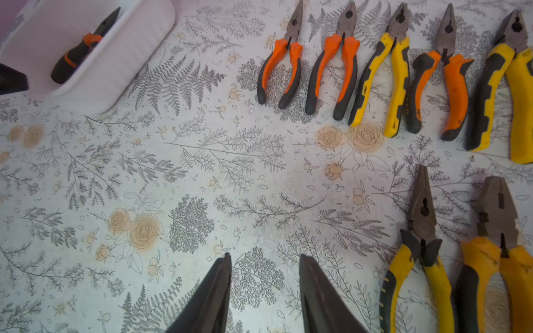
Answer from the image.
Determine if the end effector, advanced 8.5 cm along its pointing direction, would still be short of the yellow-and-black pliers at 393,44.
(a) Yes
(b) No
-> a
How far should the hand move laterally to line up with the white storage box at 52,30?
(a) 31.9 cm left
(b) 31.9 cm right
-> a
Left or right of the gripper: the yellow-and-black pliers at 393,44?
(a) left
(b) right
-> b
